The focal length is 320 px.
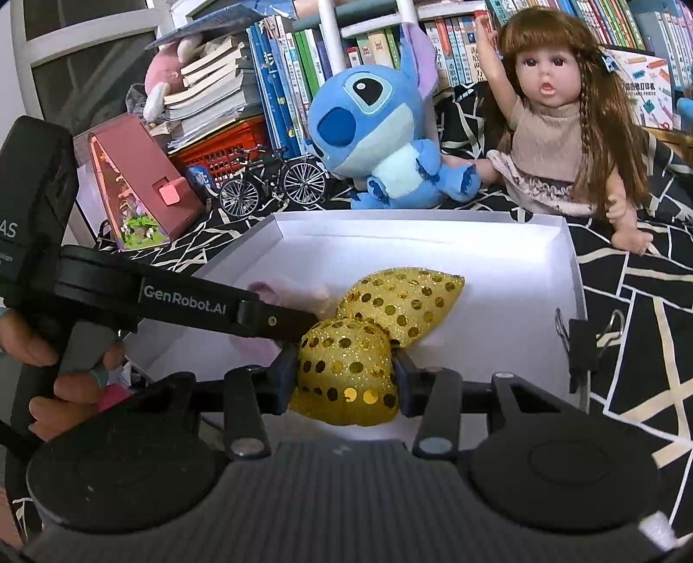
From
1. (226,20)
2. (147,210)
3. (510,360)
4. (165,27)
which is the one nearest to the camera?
(510,360)

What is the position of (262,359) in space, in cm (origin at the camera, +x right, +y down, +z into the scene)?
(-4.7, 4.8, 18.4)

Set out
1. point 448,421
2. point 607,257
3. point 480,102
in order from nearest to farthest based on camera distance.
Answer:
1. point 448,421
2. point 607,257
3. point 480,102

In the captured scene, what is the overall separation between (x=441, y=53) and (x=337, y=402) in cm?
43.3

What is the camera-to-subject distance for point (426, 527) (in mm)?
39

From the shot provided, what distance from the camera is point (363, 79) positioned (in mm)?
294

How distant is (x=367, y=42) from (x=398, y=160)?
0.214 m

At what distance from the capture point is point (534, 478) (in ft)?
0.146

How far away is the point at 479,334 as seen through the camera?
0.185 m

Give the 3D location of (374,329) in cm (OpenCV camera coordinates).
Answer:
(1.6, 2.5, 15.6)

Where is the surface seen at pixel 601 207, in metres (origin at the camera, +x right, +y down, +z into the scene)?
(0.249, -0.067, 0.232)

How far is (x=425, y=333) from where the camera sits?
17.2 centimetres

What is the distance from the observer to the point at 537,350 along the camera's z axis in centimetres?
15.9

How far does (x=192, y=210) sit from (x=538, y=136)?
0.553m

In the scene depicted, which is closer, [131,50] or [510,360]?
[510,360]

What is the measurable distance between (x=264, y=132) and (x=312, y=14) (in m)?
0.212

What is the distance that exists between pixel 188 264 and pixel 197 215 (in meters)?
0.201

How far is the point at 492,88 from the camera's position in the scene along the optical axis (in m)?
0.265

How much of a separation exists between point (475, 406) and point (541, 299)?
0.139m

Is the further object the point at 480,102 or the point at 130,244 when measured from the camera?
the point at 130,244

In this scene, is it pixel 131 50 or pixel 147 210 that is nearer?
pixel 147 210

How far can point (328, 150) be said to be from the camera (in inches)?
13.51

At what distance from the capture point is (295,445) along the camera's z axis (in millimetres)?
61
